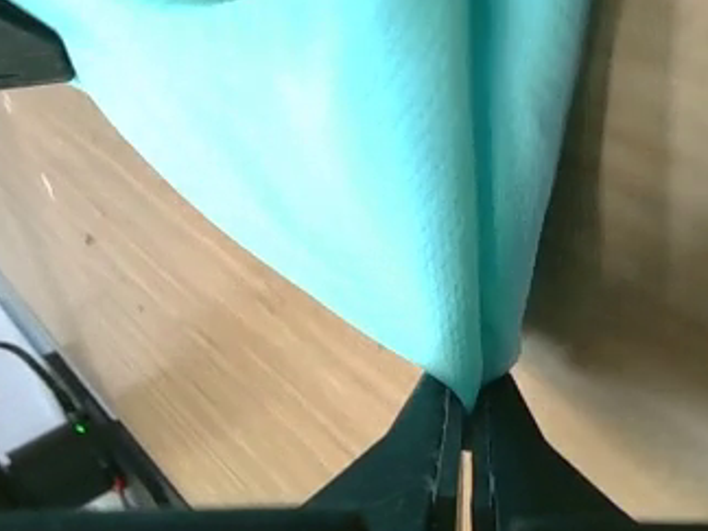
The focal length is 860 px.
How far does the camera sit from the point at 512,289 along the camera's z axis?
131 millimetres

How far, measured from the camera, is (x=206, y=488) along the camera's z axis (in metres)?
0.475

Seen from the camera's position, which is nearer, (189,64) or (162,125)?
(189,64)

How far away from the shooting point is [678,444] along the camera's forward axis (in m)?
0.129

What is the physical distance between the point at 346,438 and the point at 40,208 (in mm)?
302

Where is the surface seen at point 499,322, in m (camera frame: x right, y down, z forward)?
(0.023, 0.009, 0.133)

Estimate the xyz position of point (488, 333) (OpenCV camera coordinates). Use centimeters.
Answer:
(2.1, 1.1, 13.4)

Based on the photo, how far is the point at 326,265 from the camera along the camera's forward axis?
17.8cm

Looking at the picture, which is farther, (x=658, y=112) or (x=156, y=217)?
(x=156, y=217)

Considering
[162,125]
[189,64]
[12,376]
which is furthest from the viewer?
[12,376]

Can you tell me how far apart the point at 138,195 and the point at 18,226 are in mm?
296

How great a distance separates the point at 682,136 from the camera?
0.337 ft

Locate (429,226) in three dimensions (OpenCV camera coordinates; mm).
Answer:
(11, -6, 128)

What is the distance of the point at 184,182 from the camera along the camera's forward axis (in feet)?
0.748

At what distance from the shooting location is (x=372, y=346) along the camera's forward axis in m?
0.211

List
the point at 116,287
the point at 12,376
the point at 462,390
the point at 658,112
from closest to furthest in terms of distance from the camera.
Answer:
the point at 658,112 → the point at 462,390 → the point at 116,287 → the point at 12,376

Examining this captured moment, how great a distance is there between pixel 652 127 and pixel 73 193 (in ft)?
1.120

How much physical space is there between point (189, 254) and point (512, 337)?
0.187m

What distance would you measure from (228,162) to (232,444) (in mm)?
206

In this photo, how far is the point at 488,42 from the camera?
0.377ft

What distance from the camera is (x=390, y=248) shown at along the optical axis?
14.3cm

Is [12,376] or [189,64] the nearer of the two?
[189,64]
